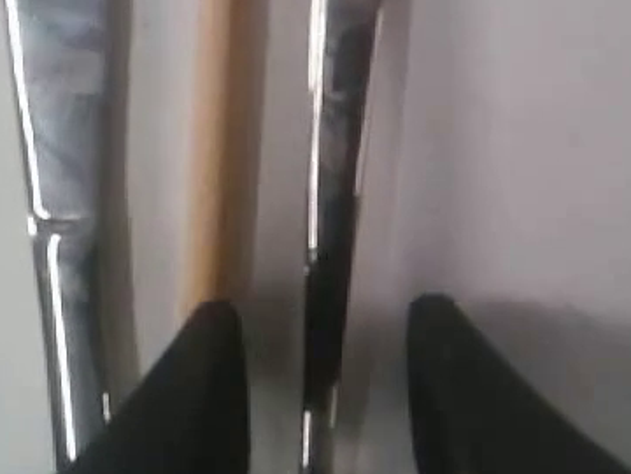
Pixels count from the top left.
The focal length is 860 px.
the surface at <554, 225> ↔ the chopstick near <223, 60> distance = 0.05m
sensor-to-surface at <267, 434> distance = 0.13m
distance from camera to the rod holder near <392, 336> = not in this picture
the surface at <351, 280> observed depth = 0.13m
